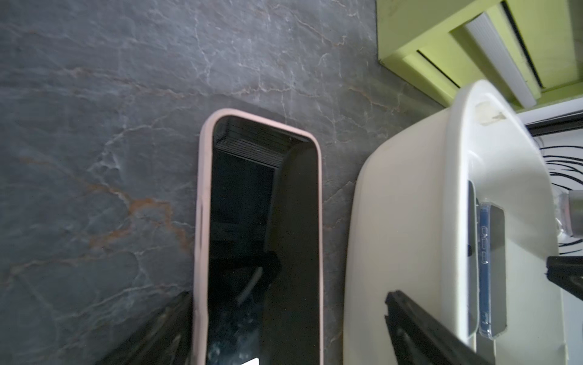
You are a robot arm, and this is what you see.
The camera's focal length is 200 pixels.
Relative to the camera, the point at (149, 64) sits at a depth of 9 centimeters.
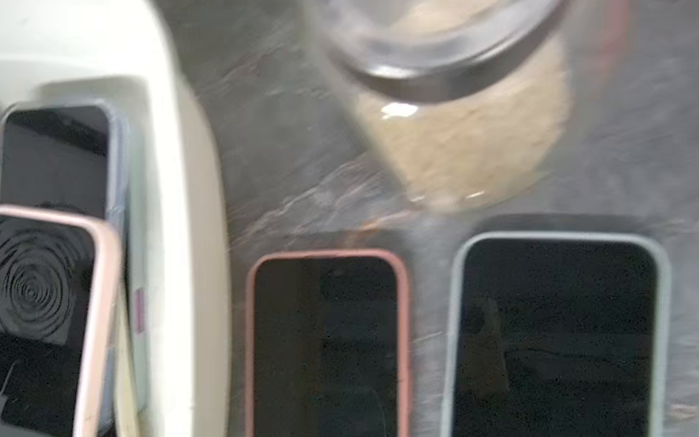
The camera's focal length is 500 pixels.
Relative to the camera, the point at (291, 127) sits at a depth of 25 centimeters.
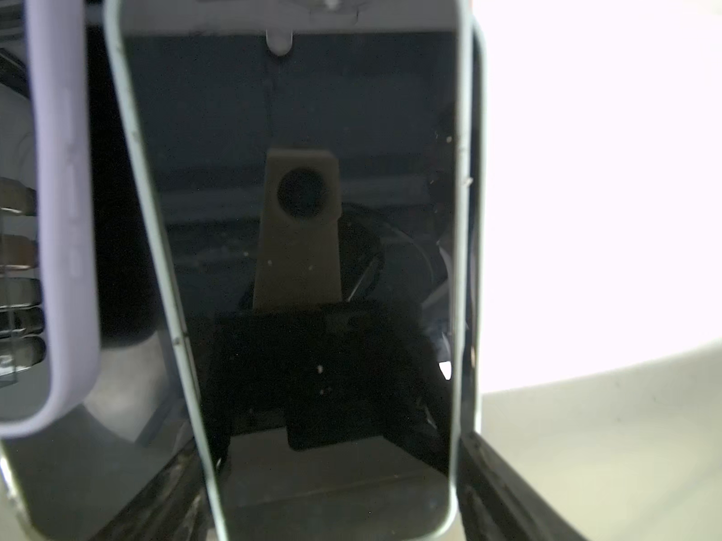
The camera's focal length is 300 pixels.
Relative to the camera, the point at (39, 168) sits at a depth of 6 centimeters.
